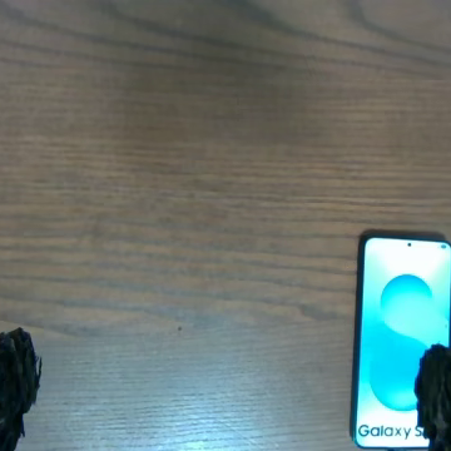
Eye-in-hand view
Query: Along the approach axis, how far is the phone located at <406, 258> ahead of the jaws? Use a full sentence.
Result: Moving straight along its axis, the tool tip reaches the level of the phone located at <406, 258> after 19.6 cm.
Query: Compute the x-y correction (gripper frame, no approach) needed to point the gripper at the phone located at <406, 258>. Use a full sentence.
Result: To center the phone located at <406, 258> on the tool axis, the gripper moves 13.7 cm right and 8.6 cm down.
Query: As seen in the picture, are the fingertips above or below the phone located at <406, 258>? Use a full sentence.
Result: The fingertips appear below the phone located at <406, 258> in the picture.
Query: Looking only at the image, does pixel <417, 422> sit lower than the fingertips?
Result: Yes.
